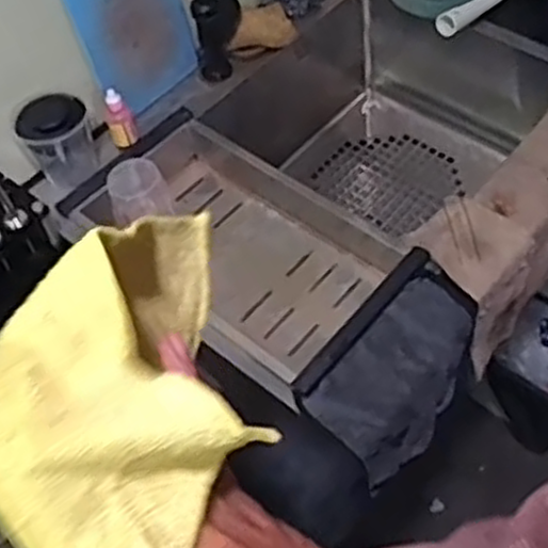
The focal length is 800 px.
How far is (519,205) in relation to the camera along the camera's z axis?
0.855 m

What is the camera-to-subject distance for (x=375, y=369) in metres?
0.767

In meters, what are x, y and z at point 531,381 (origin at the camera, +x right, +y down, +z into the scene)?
(0.483, 0.200, 1.499)

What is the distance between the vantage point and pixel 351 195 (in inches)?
45.32

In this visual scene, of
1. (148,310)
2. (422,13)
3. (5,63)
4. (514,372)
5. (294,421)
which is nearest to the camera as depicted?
(148,310)

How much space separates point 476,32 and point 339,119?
1.177 feet

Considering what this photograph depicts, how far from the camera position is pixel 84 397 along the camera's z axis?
0.282m

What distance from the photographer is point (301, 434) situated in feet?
2.448

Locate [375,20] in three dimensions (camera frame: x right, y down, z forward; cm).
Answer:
(15.0, -37.3, 114.1)

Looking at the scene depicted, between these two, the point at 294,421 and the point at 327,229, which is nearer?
the point at 294,421

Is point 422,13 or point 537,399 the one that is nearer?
point 422,13

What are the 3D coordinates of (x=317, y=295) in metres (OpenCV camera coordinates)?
(0.048, 0.023, 0.891)

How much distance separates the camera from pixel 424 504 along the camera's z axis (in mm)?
1592

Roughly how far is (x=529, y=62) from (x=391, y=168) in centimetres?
25.4

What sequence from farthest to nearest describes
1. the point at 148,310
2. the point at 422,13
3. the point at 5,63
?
the point at 422,13, the point at 5,63, the point at 148,310

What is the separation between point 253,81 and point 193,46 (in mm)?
89

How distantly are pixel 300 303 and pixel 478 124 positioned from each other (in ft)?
1.512

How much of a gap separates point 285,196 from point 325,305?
0.155 meters

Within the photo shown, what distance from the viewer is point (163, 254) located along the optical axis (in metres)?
0.403

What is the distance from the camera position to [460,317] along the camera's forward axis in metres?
0.803

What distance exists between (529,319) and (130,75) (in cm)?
92.9

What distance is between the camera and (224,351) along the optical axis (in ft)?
2.641

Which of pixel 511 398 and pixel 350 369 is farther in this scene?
pixel 511 398
